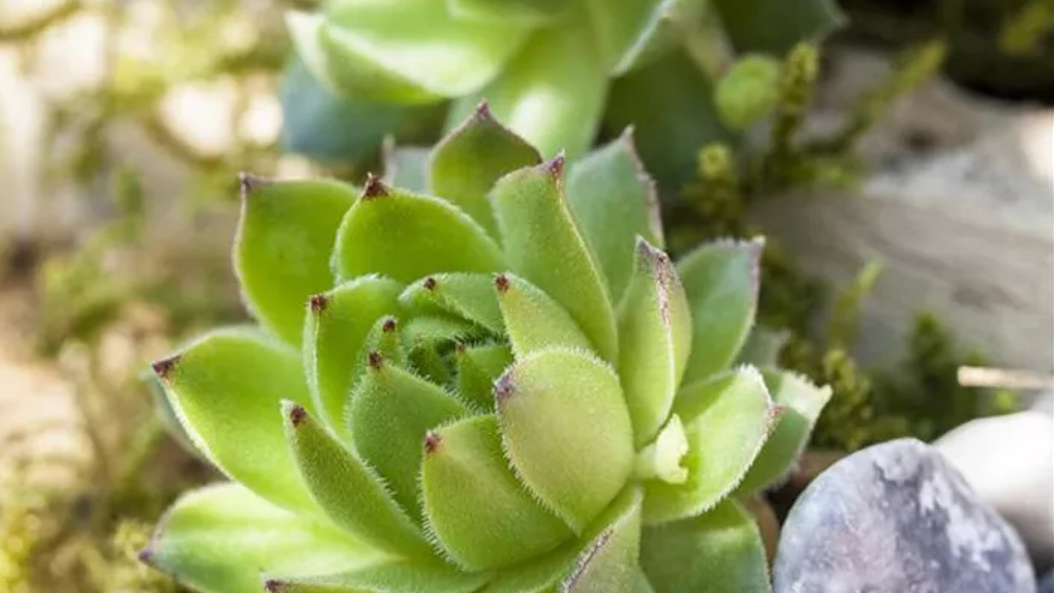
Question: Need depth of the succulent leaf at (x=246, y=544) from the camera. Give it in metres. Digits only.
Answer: 0.221

